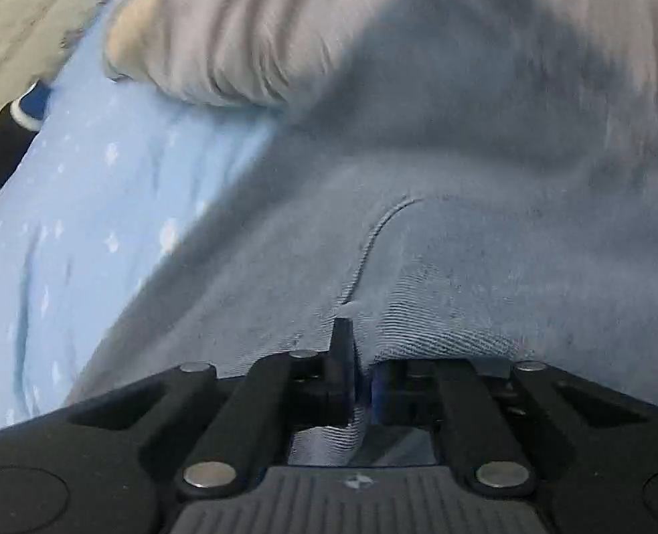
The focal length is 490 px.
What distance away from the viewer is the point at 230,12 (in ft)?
0.979

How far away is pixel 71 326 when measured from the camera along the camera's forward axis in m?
0.519

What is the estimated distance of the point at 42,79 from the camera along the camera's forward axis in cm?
119.3

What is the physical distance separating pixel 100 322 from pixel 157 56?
0.272 metres

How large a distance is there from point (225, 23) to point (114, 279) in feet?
0.981

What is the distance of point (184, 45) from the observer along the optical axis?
13.26 inches

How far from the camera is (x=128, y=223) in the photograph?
51.5 cm

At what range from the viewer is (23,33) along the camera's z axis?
1.090 meters

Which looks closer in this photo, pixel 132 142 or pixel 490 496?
pixel 490 496

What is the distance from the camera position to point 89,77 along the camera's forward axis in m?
0.933

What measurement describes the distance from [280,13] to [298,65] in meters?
0.035

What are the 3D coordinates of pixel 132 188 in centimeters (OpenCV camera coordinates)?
(-22.9, -8.6, 54.1)

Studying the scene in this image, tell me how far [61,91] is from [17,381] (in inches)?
32.30

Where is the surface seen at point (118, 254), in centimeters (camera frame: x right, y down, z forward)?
(-22.5, -0.9, 50.2)

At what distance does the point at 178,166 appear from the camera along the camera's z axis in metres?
0.484

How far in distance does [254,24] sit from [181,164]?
0.227 metres

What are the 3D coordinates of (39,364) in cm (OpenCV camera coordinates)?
(-36.8, 13.3, 55.1)

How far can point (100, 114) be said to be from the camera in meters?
0.757

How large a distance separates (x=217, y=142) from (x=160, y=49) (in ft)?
0.359

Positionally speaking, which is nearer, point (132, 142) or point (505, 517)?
point (505, 517)
